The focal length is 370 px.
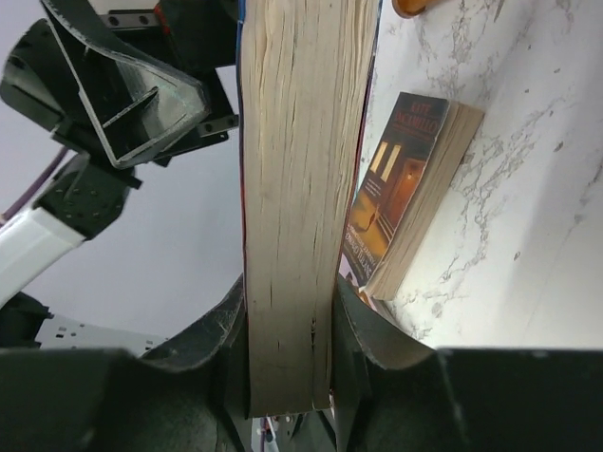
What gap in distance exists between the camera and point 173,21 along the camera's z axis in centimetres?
24.9

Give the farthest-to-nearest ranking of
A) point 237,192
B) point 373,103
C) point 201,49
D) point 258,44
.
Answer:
point 237,192 → point 373,103 → point 201,49 → point 258,44

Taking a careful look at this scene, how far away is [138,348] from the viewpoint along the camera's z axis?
488 mm

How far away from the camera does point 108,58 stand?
0.663ft

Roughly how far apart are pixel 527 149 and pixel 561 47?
74mm

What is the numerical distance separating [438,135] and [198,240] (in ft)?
1.98

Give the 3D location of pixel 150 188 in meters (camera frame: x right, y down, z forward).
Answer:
(-0.304, -0.076, 0.745)

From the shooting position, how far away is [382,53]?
0.51m

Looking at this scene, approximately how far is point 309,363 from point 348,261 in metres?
0.33

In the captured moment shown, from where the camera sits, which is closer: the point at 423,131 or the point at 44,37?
the point at 44,37

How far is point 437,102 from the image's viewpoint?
337mm

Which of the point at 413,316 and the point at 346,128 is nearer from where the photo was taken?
the point at 346,128

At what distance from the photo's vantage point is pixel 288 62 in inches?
3.63

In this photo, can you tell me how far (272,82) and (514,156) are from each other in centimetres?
25.5

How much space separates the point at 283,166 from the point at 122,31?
204mm

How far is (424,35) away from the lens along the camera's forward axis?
424 millimetres

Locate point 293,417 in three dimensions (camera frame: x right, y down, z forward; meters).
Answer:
(-0.011, 0.267, 0.513)

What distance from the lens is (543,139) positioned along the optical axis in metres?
0.26

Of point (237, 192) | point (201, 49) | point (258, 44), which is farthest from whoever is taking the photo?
point (237, 192)

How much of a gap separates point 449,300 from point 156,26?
11.93 inches

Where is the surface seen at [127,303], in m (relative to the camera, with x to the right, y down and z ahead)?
(-0.374, 0.167, 0.793)

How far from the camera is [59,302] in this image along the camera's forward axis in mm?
748

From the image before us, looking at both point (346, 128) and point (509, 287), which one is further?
point (509, 287)
